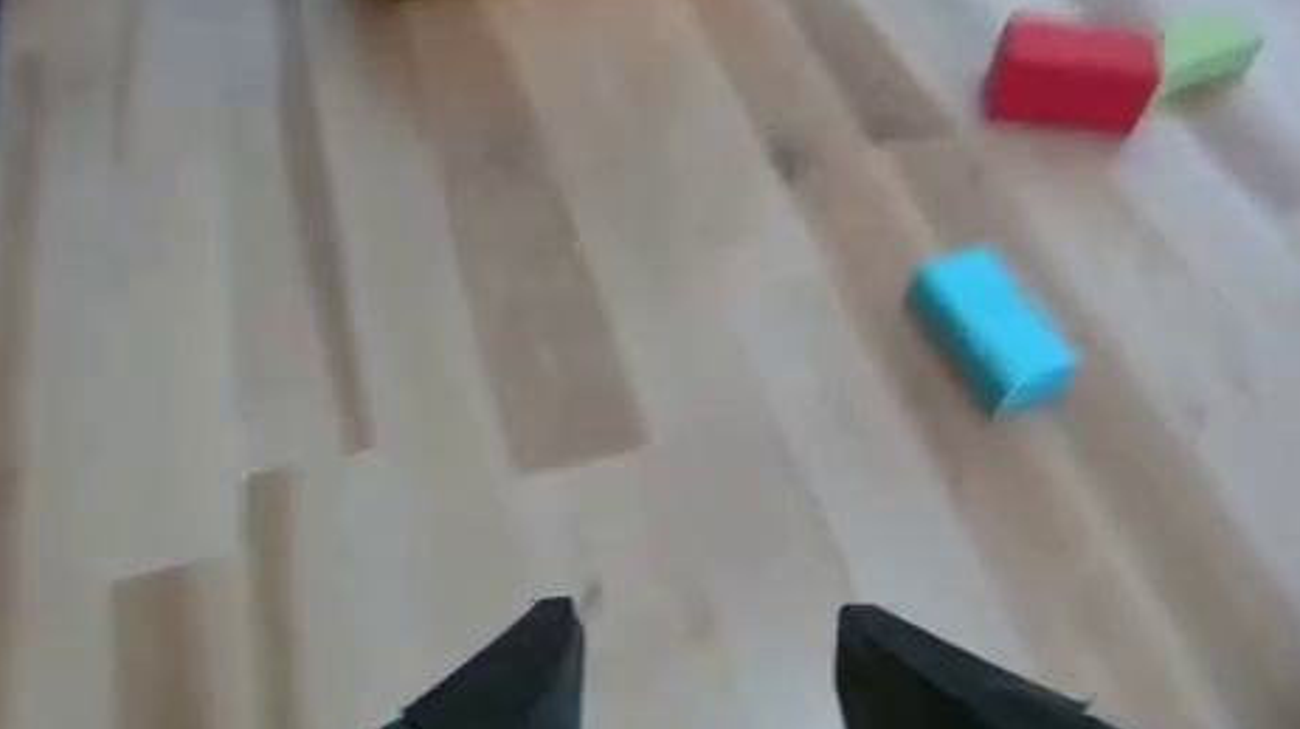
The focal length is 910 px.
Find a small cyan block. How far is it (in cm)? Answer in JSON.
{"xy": [997, 333], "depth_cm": 31.3}
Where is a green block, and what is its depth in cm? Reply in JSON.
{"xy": [1208, 43], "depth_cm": 39.3}
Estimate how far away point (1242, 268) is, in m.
0.347
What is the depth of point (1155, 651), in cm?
26.9
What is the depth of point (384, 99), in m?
0.411
